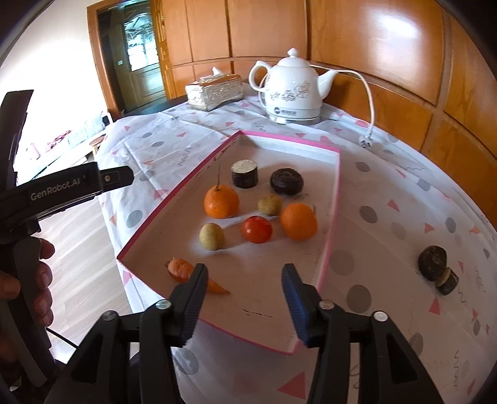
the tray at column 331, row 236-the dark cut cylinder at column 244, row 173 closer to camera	The tray.
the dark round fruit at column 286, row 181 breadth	4.4 centimeters.
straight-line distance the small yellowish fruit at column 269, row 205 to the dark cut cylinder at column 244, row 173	6.0 centimeters.
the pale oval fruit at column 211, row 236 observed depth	18.6 centimeters.
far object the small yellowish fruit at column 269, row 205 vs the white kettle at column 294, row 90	The white kettle.
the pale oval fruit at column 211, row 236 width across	2.5 centimeters.
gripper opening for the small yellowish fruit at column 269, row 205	2.8 centimeters.
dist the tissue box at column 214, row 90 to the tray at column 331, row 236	56.2 centimeters.
